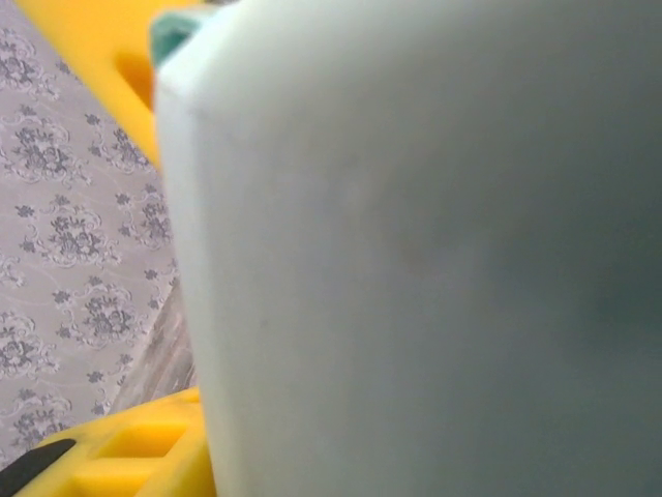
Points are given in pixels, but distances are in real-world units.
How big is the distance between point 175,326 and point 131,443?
32.2 centimetres

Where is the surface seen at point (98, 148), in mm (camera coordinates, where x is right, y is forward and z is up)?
(-251, 426, 106)

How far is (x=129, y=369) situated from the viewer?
428 mm

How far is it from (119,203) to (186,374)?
0.741ft

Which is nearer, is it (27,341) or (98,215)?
(27,341)

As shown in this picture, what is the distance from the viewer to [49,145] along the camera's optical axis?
1.301 ft

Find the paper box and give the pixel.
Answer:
(414, 269)

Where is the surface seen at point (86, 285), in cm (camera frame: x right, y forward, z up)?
(-25.3, 40.7, -3.6)

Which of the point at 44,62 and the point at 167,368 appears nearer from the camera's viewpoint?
the point at 167,368

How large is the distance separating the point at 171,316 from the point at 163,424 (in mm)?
344

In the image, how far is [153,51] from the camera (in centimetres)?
4.4

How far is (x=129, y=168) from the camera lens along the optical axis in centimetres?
44.5

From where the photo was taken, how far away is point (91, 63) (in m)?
0.044

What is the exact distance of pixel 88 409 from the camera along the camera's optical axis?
1.308 feet

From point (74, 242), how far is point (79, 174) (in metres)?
0.071

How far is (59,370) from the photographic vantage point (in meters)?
0.386

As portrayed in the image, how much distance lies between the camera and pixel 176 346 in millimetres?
347

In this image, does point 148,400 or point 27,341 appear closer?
point 148,400
